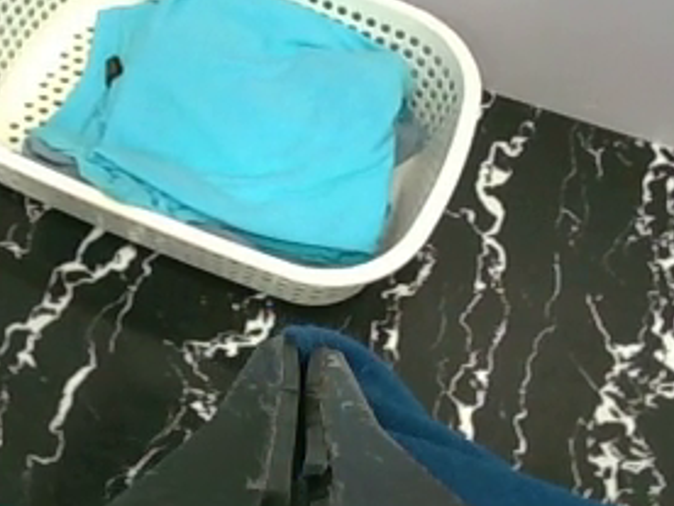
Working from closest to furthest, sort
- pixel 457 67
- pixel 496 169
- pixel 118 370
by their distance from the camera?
pixel 118 370
pixel 457 67
pixel 496 169

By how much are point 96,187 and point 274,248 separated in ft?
0.39

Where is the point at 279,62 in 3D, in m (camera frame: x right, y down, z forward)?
(-0.041, -0.134, 0.672)

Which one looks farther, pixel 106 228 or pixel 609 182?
pixel 609 182

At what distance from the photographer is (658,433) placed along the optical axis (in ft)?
2.12

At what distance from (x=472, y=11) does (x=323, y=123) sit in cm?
15.4

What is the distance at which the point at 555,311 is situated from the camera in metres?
0.68

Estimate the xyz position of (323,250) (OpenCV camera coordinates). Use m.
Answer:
(-0.009, -0.002, 0.607)

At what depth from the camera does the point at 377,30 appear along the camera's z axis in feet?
2.29

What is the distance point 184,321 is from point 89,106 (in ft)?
0.54

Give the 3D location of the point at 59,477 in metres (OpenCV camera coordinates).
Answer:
(-0.170, 0.137, 0.578)

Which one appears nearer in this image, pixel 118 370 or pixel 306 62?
pixel 118 370

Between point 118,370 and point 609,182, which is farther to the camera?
point 609,182

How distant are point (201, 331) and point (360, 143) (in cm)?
16.4

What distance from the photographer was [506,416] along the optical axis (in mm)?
637

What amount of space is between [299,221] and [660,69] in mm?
297

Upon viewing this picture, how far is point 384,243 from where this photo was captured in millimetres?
637

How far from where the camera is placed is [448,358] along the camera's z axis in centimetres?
65.3

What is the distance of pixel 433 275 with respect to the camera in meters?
0.68

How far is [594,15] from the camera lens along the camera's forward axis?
0.67m

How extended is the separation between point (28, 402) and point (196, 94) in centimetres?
23.2

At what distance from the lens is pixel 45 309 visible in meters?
0.63

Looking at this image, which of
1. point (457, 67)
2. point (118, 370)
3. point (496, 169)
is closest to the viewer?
point (118, 370)
